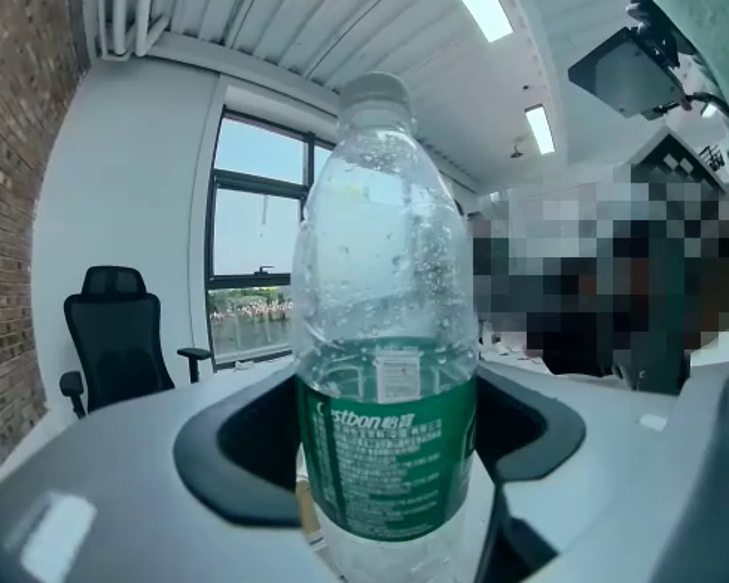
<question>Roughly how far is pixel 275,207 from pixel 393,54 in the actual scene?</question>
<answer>~5.7 feet</answer>
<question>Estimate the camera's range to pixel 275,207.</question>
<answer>~6.1 feet</answer>
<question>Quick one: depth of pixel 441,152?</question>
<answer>~9.7 feet</answer>
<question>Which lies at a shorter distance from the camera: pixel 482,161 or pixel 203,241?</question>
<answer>pixel 203,241</answer>
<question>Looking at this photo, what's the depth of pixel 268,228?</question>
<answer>~6.0 feet</answer>
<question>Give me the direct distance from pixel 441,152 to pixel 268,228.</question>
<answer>~9.4 feet</answer>
